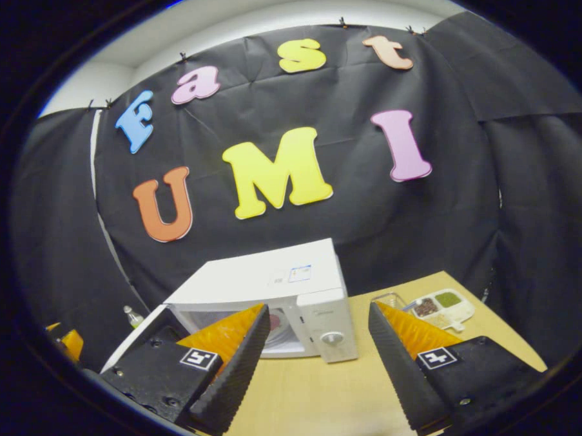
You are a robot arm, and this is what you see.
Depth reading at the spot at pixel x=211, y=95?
In camera coordinates, the spot at pixel x=211, y=95 has a depth of 66 cm.

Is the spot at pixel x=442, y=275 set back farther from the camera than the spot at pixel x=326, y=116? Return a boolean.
false

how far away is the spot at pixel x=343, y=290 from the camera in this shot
In camera coordinates, the spot at pixel x=343, y=290 has a depth of 31 cm.

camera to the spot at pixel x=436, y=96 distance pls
Seen from the camera, the spot at pixel x=436, y=96 lies at a depth of 55 cm.

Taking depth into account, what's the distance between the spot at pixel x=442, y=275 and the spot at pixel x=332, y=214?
As the crow flies, the spot at pixel x=442, y=275 to the spot at pixel x=332, y=214 is 48 cm.

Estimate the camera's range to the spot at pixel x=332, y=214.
From the look of it, the spot at pixel x=332, y=214 is 71 cm from the camera.

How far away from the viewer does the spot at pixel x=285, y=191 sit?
The spot at pixel x=285, y=191 is at a depth of 72 cm.

